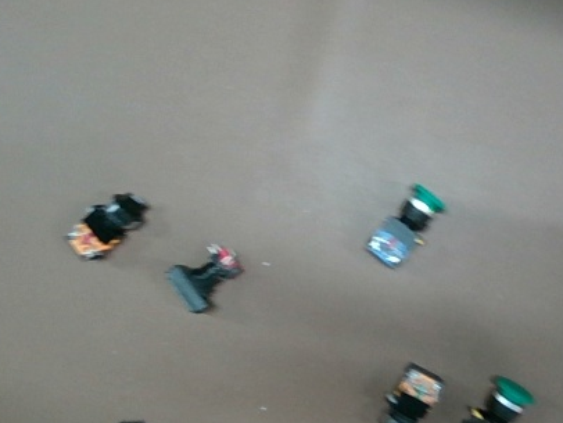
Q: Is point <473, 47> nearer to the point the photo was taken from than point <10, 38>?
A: Yes
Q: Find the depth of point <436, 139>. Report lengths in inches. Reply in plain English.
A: In camera coordinates, point <436, 139> has a depth of 20 inches.
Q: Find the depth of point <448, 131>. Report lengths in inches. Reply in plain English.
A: Measured from the camera, point <448, 131> is 20 inches away.
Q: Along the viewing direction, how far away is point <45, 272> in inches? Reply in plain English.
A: Along the camera's viewing axis, point <45, 272> is 23 inches out.
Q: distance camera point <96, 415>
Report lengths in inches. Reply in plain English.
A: Seen from the camera, point <96, 415> lies at a depth of 22 inches.
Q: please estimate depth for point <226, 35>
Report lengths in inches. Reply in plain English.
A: Relative to the camera, point <226, 35> sits at a depth of 22 inches.
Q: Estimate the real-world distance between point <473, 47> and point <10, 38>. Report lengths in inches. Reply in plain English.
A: The distance separating point <473, 47> and point <10, 38> is roughly 19 inches.
